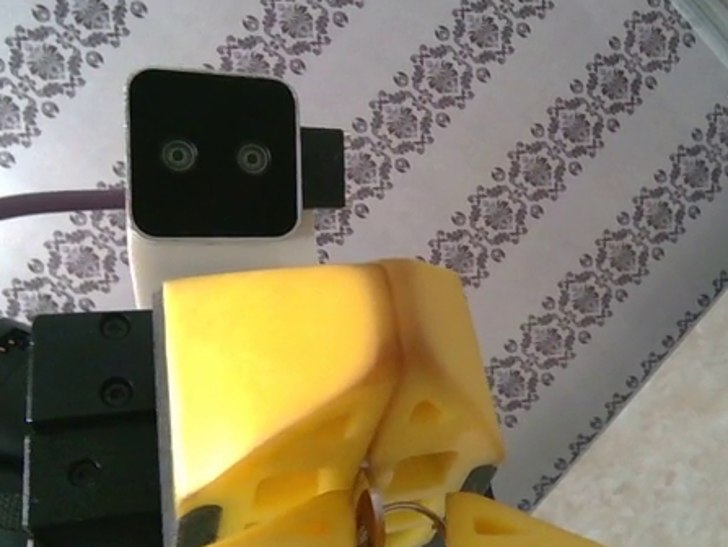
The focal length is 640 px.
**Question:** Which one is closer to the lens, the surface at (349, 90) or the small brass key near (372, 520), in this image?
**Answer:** the small brass key near (372, 520)

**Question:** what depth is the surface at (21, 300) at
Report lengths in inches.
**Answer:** 23.1 in

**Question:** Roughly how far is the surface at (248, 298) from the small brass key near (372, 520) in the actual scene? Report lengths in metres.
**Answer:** 0.040 m

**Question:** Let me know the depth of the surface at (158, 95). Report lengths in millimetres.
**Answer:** 159 mm

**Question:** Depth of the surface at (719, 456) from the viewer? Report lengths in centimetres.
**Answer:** 47.4 cm

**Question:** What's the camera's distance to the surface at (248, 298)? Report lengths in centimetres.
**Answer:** 8.9 cm

